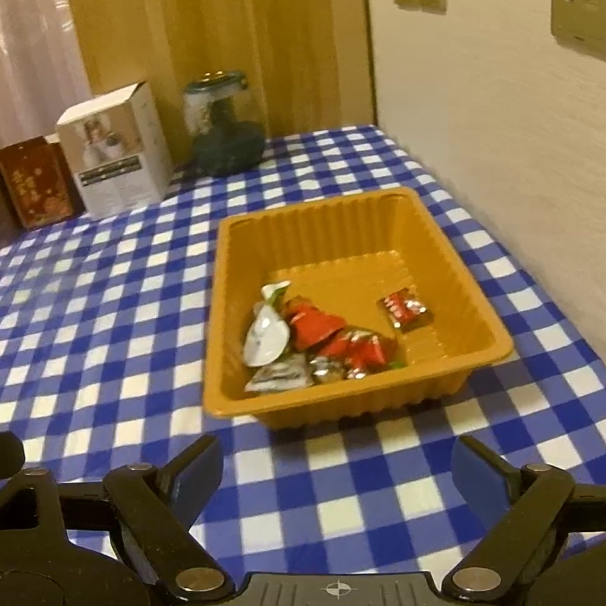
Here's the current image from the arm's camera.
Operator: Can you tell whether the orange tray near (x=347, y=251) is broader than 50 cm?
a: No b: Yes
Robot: a
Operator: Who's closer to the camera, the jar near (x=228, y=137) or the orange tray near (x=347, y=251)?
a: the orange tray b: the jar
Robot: a
